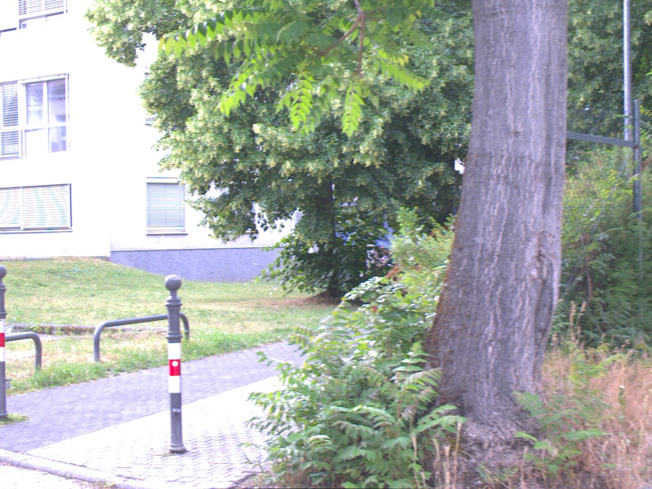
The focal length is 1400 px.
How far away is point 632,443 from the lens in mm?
6926

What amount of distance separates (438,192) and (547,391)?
15258 mm

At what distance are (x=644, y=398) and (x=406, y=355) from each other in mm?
1372

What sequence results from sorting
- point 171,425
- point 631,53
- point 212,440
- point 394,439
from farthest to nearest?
point 631,53, point 171,425, point 212,440, point 394,439

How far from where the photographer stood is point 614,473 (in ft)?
21.8

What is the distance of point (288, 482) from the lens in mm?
6989

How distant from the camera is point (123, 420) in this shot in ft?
32.1

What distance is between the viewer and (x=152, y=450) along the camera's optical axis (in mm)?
8612

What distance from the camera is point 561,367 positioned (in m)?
7.90

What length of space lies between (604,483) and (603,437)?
0.28 metres

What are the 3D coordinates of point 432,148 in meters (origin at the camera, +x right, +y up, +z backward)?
(1.72, 1.54, -22.68)

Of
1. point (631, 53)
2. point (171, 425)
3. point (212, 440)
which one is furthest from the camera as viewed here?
point (631, 53)

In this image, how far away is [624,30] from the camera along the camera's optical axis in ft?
69.9

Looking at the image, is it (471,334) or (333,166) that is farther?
(333,166)

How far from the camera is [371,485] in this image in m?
6.69

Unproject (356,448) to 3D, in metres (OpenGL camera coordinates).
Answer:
(0.15, -0.98, -6.76)

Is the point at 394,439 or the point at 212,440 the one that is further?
the point at 212,440

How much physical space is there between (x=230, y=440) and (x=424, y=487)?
267 cm

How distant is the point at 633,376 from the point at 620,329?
4.48ft

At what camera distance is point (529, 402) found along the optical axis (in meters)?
6.67

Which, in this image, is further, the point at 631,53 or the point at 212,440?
the point at 631,53

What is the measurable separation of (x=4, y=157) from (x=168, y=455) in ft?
113

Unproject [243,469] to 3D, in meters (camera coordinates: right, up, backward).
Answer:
(-0.46, -1.26, -7.84)
